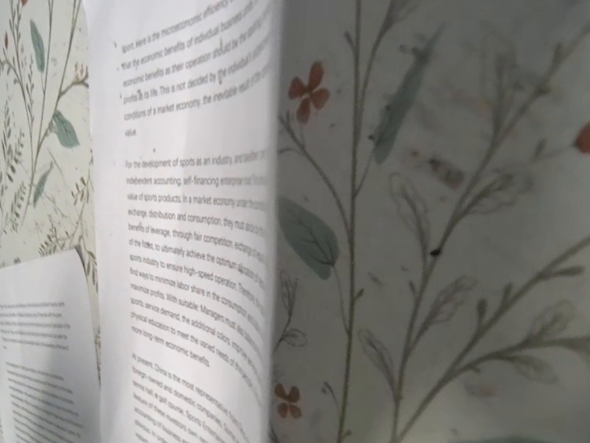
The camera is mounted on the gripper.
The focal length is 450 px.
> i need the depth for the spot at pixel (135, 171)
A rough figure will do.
approximately 19 centimetres
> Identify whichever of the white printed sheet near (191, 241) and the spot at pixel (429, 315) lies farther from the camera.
the white printed sheet near (191, 241)
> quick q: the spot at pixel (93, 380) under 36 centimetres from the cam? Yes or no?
yes
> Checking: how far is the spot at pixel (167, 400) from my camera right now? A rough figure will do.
approximately 19 centimetres
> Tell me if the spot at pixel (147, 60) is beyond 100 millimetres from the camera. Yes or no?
yes
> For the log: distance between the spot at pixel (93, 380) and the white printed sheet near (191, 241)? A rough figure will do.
approximately 12 centimetres
